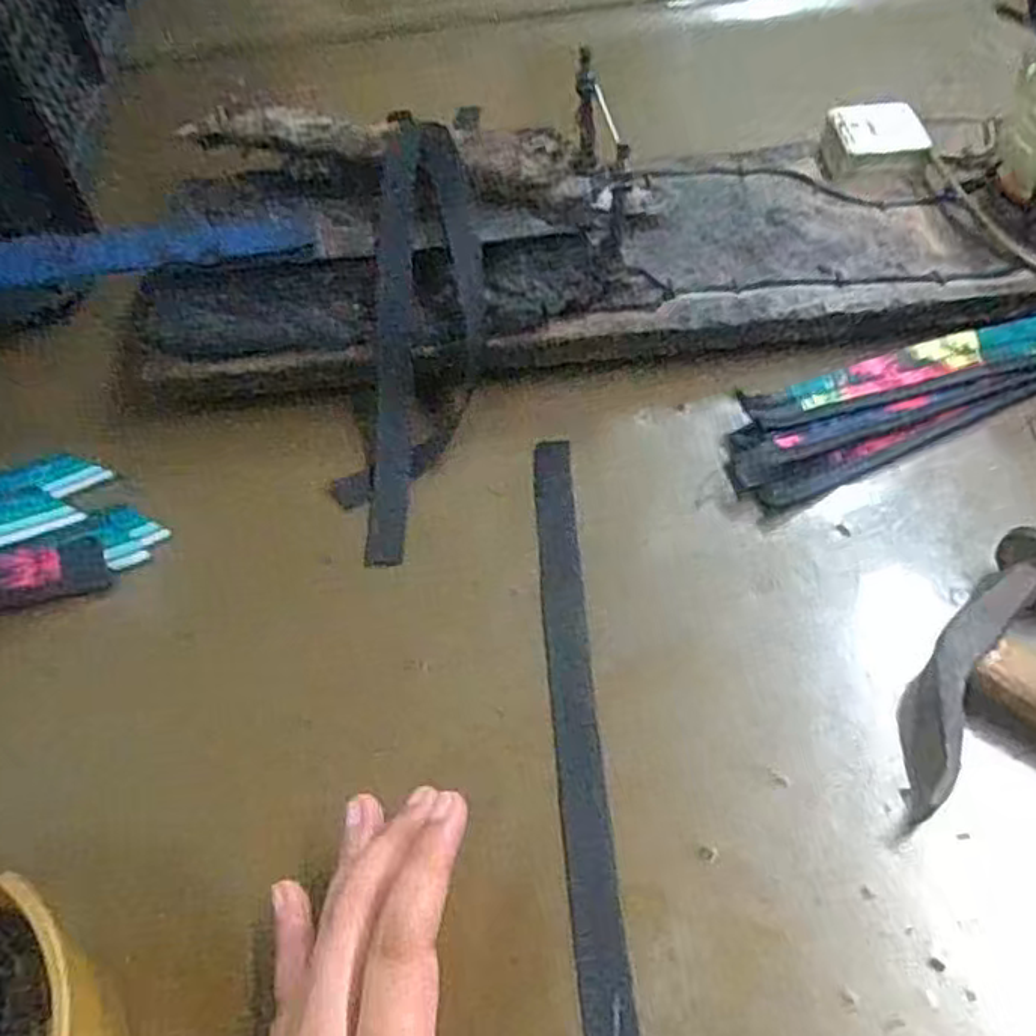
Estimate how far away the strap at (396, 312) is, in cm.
43.3
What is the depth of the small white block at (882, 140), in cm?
49.7
